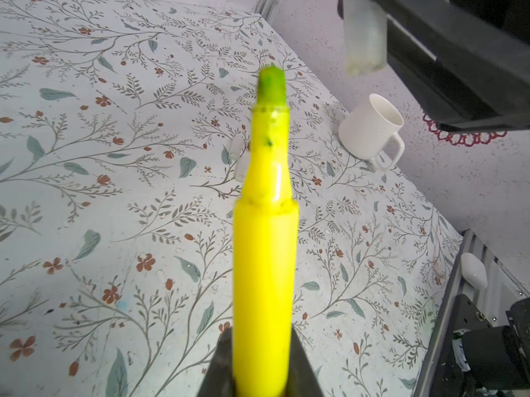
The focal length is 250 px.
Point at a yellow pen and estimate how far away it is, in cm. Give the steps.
Pixel: (265, 216)
Edge pixels: (233, 243), (295, 248)
Span in pixels = sqrt((295 - 233)**2 + (248 - 243)**2) = 62 px
True span ~ 1.4 cm
Depth = focal length * true span / span in pixels = 250 * 1.4 / 62 = 5.6 cm
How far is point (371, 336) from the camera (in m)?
0.304
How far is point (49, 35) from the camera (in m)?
0.325
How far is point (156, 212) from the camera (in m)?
0.266
